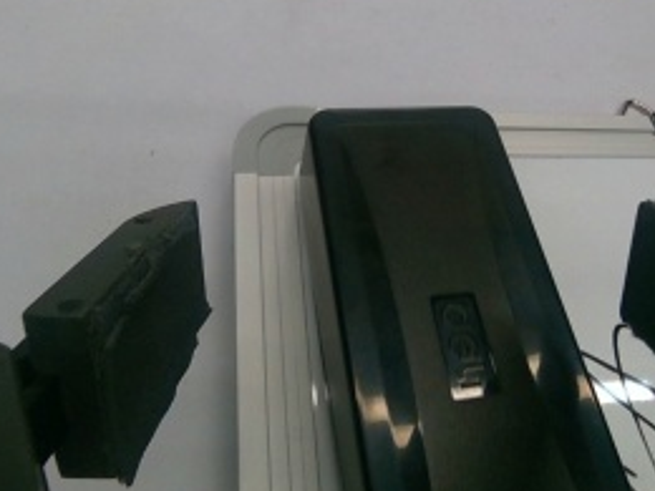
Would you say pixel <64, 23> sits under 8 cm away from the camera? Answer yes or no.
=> No.
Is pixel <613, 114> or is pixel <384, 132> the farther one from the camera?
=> Pixel <613, 114>.
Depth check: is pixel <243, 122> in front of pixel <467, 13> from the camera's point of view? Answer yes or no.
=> Yes.
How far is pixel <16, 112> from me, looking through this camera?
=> 17.1 cm.
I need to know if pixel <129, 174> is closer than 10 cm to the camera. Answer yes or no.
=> No.
